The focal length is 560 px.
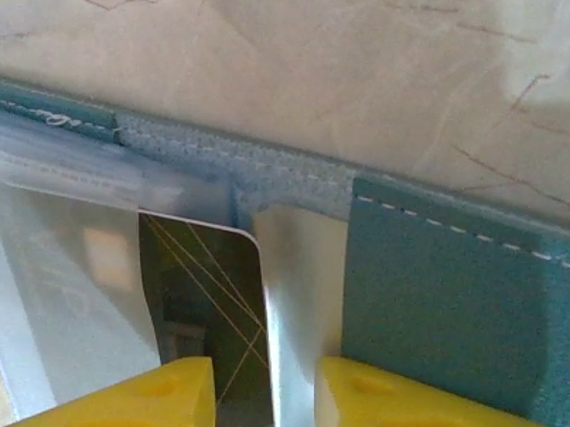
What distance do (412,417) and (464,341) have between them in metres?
0.01

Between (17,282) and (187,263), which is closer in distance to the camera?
(187,263)

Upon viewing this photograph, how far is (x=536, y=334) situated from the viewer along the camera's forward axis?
2.69 inches

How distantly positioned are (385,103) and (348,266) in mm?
24

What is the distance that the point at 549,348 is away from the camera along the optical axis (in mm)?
68

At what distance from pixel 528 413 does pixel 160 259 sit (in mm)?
55

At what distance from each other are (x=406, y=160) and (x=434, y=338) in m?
0.02

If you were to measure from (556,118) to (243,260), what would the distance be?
0.149 feet

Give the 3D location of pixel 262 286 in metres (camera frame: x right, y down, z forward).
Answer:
(-0.003, 0.011, 0.085)

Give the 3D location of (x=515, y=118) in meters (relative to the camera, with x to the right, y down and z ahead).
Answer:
(0.025, -0.010, 0.061)

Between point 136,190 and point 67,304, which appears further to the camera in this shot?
point 67,304

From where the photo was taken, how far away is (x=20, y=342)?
0.391 feet

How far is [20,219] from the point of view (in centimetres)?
10.1

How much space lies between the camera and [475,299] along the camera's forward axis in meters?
0.07

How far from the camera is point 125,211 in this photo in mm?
86

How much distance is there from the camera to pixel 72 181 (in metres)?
0.09

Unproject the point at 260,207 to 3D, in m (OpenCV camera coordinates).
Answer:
(-0.004, -0.001, 0.081)

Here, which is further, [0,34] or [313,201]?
[0,34]

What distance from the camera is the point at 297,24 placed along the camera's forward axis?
69mm

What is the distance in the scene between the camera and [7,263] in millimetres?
109

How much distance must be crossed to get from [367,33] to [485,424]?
0.05 meters
